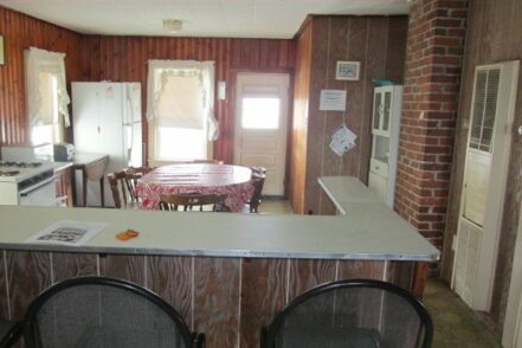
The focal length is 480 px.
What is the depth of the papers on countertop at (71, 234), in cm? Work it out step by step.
Opposite edges: (27, 240), (106, 224)
True size ≈ 30.9 cm
Size in pixels = √((106 − 27)² + (240 − 224)²) = 81 px
Distance = focal length × true size / size in pixels = 480 × 30.9 / 81 = 183.1 cm
